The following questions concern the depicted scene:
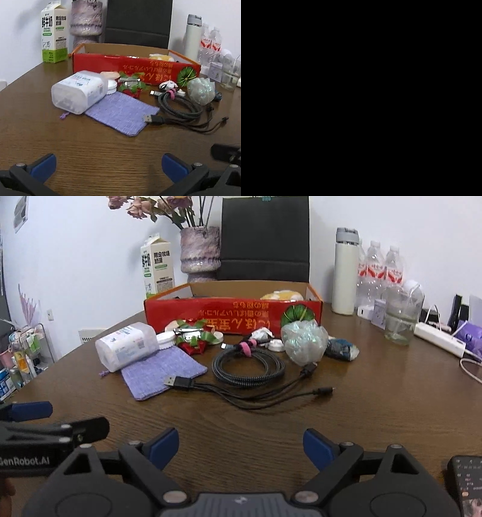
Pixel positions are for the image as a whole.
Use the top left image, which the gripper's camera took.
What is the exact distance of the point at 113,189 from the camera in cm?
14.3

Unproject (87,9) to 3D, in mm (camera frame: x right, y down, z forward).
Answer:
(-114, -331, 552)

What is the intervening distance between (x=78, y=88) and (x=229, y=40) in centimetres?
84.0

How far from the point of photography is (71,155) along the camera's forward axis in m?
0.178

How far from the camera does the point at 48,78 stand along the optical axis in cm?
40.0

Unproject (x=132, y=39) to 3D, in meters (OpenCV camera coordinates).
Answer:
(0.049, -0.228, 0.615)

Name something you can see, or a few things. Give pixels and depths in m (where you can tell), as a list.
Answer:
- red cardboard box (134, 69): 0.381 m
- milk carton (55, 33): 0.507 m
- clear plastic tub (78, 92)
- coiled black cable (178, 107)
- purple cloth pouch (122, 114): 0.264 m

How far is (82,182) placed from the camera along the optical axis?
0.146m

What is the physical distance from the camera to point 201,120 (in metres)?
0.278

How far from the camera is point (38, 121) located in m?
0.231

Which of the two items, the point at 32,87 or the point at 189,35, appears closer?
the point at 32,87

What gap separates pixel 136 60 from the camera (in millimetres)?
371

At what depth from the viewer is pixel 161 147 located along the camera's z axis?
0.676 feet

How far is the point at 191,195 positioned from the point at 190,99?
0.332 m

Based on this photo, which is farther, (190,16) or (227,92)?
(190,16)

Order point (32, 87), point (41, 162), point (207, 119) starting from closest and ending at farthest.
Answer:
point (41, 162), point (207, 119), point (32, 87)

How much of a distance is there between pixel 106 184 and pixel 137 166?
0.043m

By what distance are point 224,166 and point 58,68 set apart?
0.494 m
